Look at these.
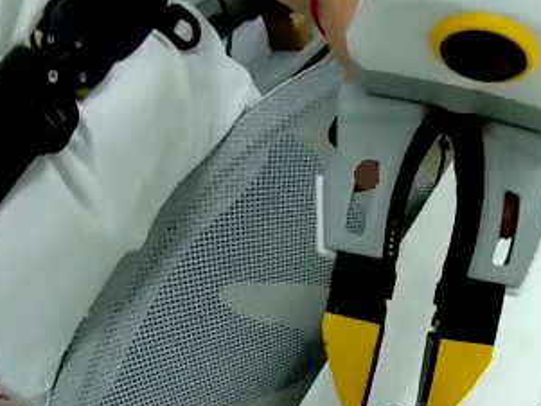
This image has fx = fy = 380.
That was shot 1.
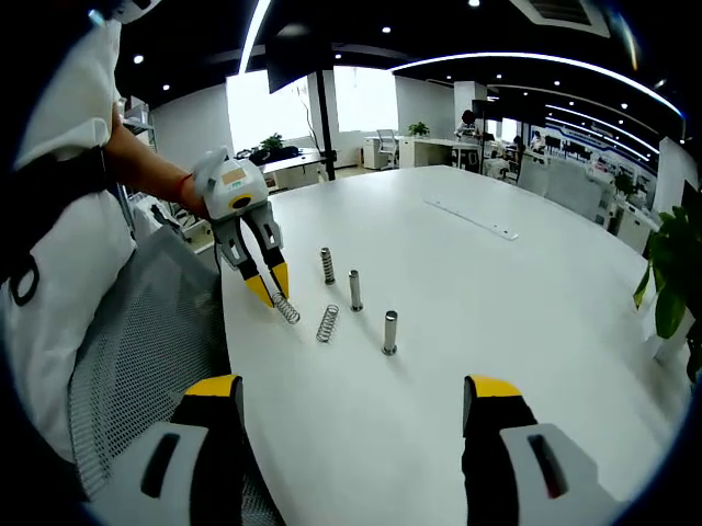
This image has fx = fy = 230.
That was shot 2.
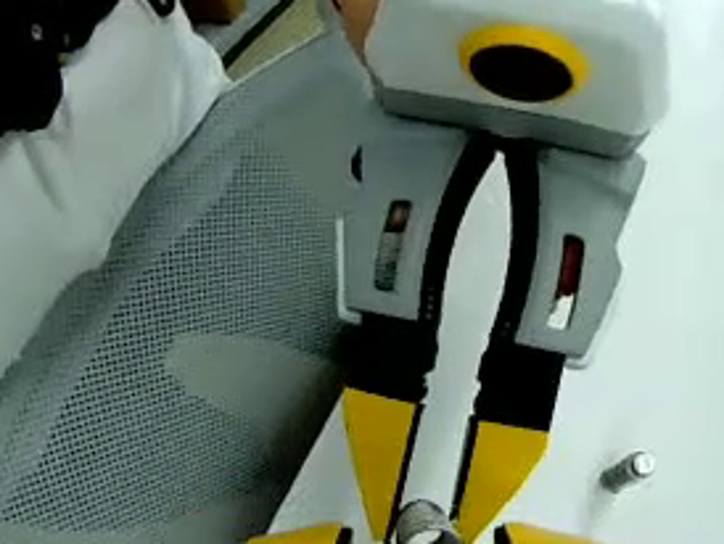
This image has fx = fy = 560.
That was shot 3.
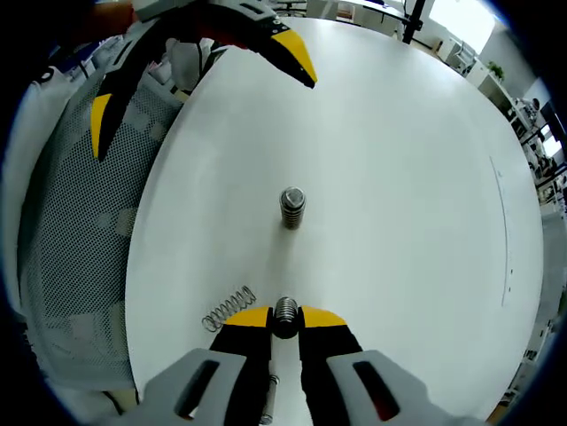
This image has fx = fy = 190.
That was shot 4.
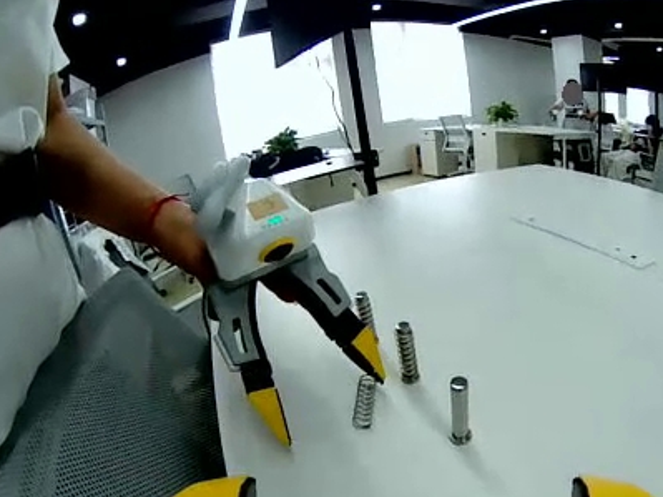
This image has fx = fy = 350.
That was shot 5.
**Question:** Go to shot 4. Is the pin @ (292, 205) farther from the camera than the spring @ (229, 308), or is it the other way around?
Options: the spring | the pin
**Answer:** the spring

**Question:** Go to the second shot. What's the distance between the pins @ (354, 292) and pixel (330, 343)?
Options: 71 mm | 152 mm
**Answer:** 71 mm

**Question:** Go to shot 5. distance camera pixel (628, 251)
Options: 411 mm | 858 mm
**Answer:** 411 mm

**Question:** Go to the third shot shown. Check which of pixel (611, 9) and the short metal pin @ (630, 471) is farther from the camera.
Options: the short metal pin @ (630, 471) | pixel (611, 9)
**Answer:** the short metal pin @ (630, 471)

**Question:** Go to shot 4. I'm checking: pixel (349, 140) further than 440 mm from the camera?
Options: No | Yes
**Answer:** No

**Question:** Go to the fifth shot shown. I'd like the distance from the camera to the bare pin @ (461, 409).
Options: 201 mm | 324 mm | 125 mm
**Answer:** 201 mm

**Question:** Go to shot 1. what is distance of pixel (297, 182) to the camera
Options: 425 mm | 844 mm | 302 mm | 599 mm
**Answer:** 302 mm

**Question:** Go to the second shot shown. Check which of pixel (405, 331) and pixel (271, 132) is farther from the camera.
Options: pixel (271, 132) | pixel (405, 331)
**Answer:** pixel (271, 132)

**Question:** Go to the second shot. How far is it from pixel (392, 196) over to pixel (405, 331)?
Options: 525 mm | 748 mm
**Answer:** 525 mm

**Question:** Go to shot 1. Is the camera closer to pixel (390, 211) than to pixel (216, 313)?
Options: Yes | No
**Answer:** Yes

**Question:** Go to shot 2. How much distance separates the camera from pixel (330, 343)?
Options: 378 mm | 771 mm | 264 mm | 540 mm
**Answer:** 264 mm

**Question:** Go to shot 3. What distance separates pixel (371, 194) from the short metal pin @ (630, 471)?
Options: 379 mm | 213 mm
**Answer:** 213 mm

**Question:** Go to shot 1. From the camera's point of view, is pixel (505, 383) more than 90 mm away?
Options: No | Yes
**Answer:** Yes

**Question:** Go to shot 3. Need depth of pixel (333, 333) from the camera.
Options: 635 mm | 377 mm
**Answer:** 377 mm

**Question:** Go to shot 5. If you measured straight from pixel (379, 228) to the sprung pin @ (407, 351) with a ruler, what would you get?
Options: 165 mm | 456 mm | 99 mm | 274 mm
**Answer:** 456 mm

